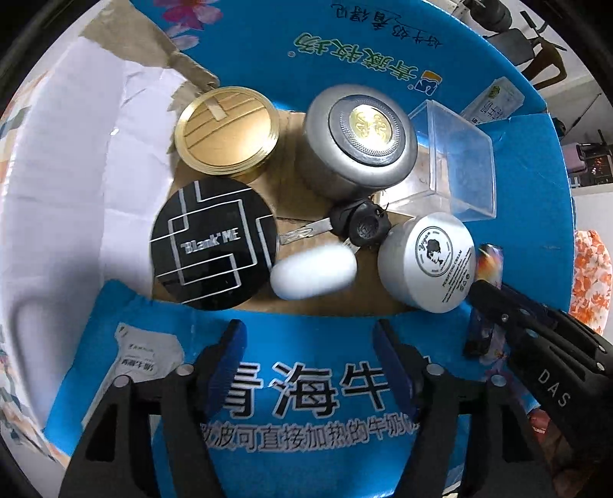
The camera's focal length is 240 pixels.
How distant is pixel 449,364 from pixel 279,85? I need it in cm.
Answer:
It comes to 22.6 centimetres.
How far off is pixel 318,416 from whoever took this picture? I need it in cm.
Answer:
9.4 centimetres.
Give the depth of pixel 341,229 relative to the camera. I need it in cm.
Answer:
Approximately 16.2 centimetres.
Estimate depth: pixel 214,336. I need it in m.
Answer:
0.124 metres or so.
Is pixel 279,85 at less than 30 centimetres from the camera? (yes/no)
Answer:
Yes.
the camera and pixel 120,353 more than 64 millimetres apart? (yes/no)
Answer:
Yes.
